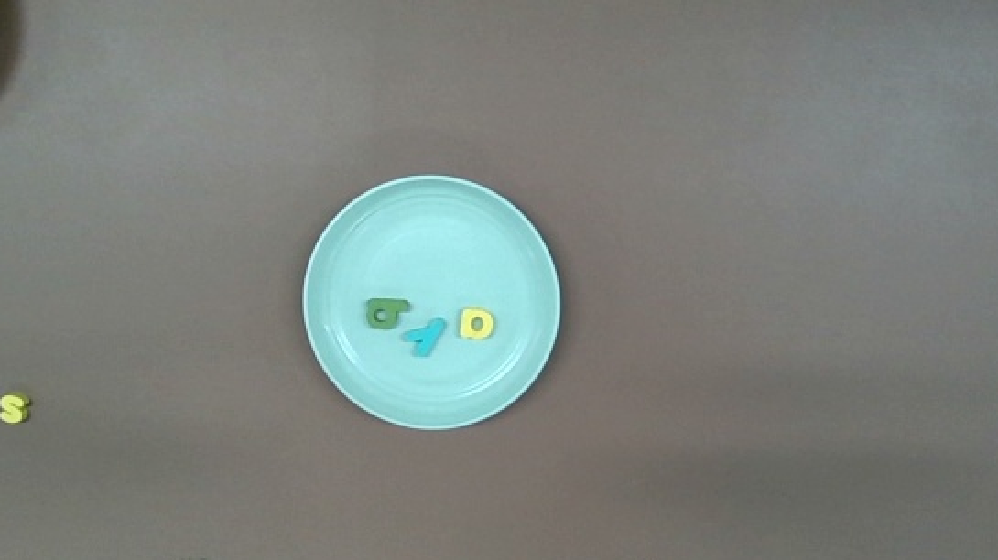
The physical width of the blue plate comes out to 19.8 centimeters.
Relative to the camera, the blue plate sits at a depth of 56.8 centimeters.
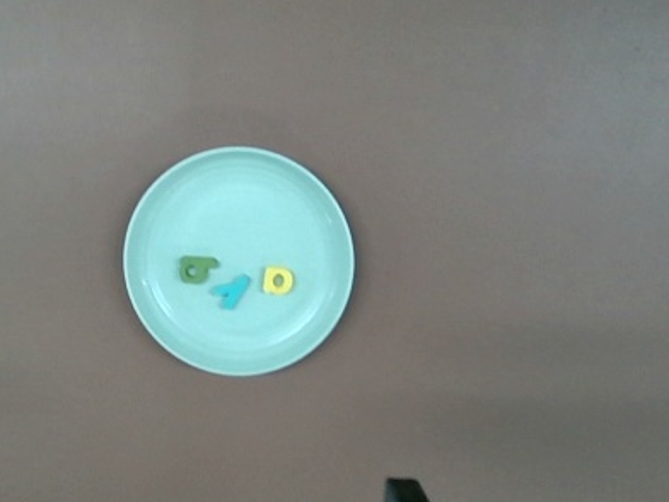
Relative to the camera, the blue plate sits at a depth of 58.7 centimeters.
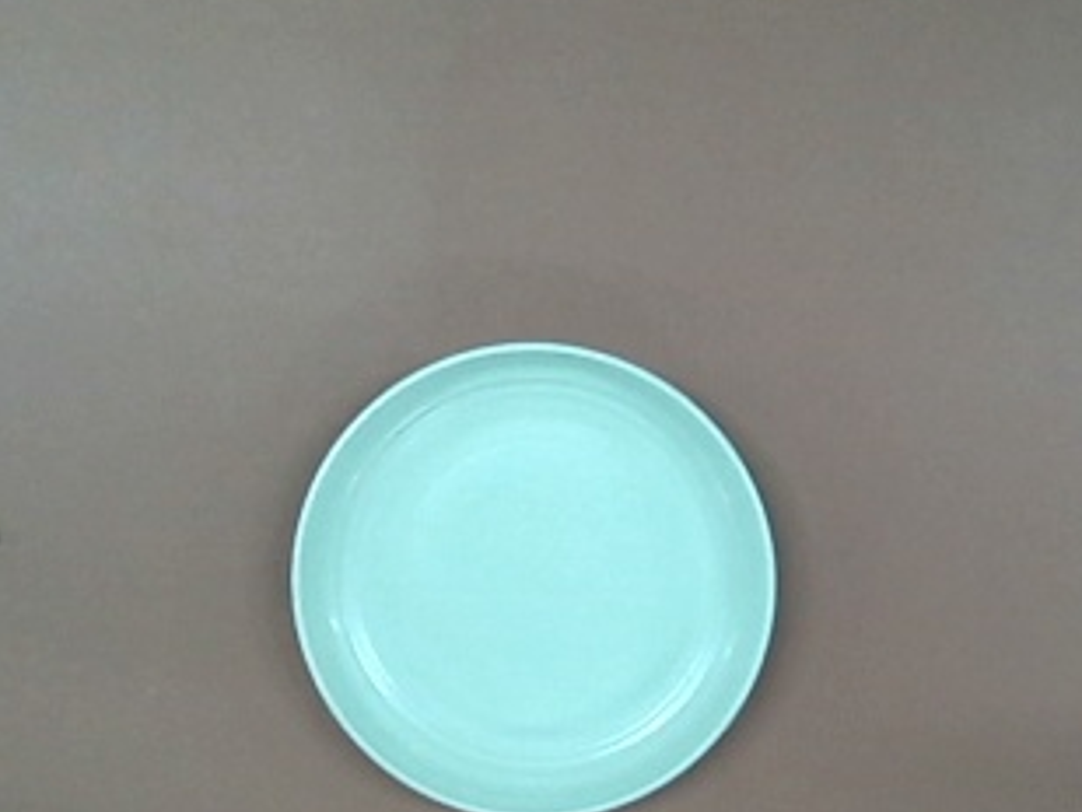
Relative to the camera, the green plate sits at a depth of 57.6 centimeters.
